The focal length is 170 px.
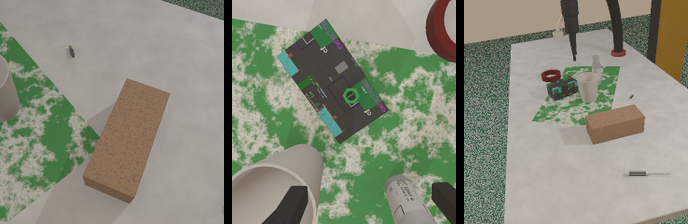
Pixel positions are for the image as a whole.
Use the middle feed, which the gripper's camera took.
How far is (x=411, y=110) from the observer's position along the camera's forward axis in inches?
9.66

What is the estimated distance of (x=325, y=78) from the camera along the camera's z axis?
7.49 inches

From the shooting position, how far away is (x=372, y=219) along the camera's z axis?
0.876 feet

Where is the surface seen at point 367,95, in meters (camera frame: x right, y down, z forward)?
(0.027, -0.019, 0.189)

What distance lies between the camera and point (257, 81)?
0.257 m

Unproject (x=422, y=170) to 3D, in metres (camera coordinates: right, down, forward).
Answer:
(0.120, 0.088, 0.253)

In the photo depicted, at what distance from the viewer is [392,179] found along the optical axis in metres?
0.248

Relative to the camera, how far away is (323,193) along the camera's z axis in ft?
0.880

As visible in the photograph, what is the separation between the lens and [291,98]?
0.256 meters

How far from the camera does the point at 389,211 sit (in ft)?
0.865

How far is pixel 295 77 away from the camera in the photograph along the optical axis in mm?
193

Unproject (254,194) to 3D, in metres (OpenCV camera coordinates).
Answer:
(-0.104, 0.097, 0.202)
